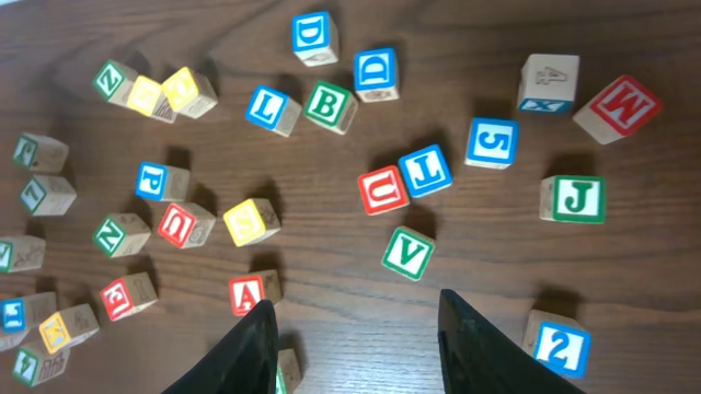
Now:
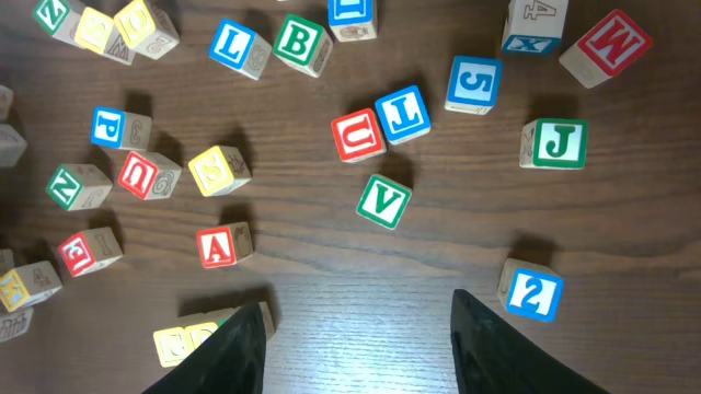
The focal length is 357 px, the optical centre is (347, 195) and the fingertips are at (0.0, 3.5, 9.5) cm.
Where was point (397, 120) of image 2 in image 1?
[419, 177]
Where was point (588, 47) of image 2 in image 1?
[600, 109]
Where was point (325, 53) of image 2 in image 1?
[351, 113]
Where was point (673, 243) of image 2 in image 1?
out of view
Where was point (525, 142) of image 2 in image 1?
[544, 196]
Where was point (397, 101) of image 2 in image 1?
[419, 159]
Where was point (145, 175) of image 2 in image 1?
[183, 225]
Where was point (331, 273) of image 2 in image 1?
[357, 321]
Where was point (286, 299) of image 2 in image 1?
[313, 346]
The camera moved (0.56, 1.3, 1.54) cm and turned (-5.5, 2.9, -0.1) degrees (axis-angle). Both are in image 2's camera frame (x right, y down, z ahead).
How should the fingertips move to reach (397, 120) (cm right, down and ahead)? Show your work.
Same point in image 1: (419, 177)
Lens distortion: small
Without the rotation = (419, 177) rotated by (5.5, -2.9, 0.1) degrees = (401, 143)
Shift in y = 143 - 120 = 23 px
Pixels from centre = 143 - 195 = -52 px
Depth = (focal length * move down - pixels from centre * move ahead) / shift = (357 * 1.3 - (-52) * 1.54) / 23 = (464.1 - (-80.08)) / 23 = 544.18 / 23 = 23.7 cm
Right of the camera = (x - centre x) * depth / focal length = (397 - 347) * 23.7 / 357 = 3.3 cm
Down from the camera = (y - centre y) * depth / focal length = (120 - 195) * 23.7 / 357 = -5.0 cm
From the fingertips = (right, down, depth) - fingertips = (3.3, -5.0, 23.7) - (0.0, 3.5, 9.5) = (3.3, -8.5, 14.2) cm
Is that point where the fingertips would close? no
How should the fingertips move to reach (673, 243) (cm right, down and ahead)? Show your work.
Same point in image 1: out of view, so can't triangulate
Estimated depth ≈ 23.5 cm
Right of the camera ≈ 21.8 cm
Down from the camera ≈ 3.2 cm
From the fingertips = (right, down, depth) - fingertips = (21.8, 3.2, 23.5) - (0.0, 3.5, 9.5) = (21.8, -0.3, 14.0) cm
Is that point where the fingertips would close? no
